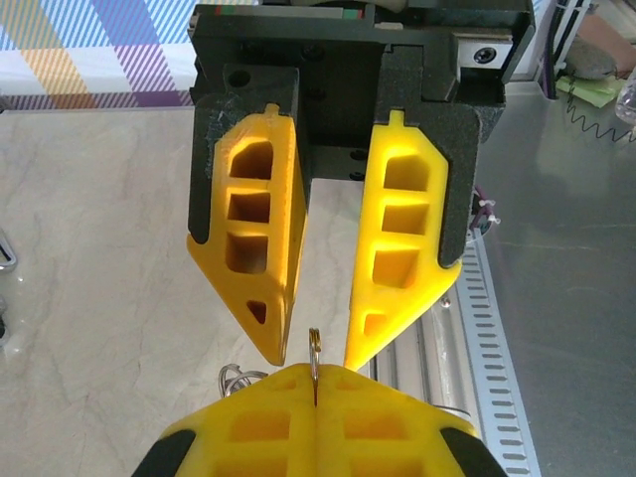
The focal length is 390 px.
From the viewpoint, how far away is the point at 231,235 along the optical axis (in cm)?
9.9

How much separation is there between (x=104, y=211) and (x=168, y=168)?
10.9 centimetres

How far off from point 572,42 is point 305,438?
29.83 inches

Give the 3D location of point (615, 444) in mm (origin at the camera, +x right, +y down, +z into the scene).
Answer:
(261, 176, 333)

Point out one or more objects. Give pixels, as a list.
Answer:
- thin keyring (313, 346)

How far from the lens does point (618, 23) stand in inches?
29.87

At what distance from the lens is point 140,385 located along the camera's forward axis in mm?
389

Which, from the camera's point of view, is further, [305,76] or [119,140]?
[119,140]

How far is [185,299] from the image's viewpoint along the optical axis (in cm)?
44.6

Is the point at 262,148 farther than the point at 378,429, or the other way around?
the point at 262,148

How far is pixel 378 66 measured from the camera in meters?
0.106

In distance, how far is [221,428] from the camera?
0.065 metres

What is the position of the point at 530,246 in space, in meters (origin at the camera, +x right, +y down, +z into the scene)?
(0.258, 0.008, 0.459)

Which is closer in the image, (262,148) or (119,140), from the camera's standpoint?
(262,148)

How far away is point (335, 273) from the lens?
1.494ft

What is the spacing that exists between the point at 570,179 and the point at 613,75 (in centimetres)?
23.8

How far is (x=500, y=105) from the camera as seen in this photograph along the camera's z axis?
122 mm

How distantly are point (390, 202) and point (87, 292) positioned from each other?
46.9 cm
